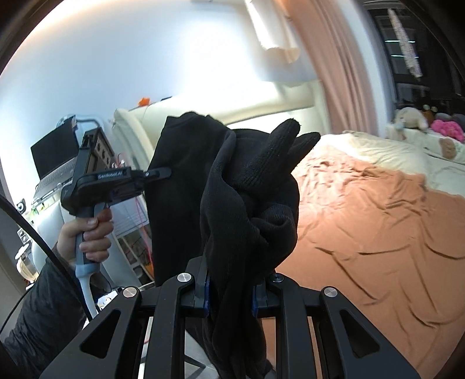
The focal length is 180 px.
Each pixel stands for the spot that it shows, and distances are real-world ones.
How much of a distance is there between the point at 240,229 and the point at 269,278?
27 millimetres

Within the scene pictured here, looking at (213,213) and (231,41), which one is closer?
(213,213)

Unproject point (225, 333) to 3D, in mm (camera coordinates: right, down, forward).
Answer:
(-3, 71, 72)

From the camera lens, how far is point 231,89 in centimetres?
80.0

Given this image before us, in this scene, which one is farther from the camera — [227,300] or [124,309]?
[227,300]

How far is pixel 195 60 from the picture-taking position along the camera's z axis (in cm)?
76.6

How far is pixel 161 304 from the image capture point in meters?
0.05

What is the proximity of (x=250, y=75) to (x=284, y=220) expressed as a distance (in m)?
1.07

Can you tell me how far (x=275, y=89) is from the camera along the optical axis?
92.1 centimetres

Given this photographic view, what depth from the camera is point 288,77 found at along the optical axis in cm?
102.9

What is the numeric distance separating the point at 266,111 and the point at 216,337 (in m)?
0.98

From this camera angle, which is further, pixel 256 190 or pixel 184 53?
pixel 184 53

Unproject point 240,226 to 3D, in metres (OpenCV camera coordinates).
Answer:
(0.003, 0.015, 0.073)

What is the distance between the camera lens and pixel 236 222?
7.3 centimetres

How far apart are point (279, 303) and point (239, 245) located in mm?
29

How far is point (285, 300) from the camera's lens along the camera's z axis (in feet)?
0.19

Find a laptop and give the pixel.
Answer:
[53, 154]

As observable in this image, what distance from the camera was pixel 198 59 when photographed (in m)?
0.77
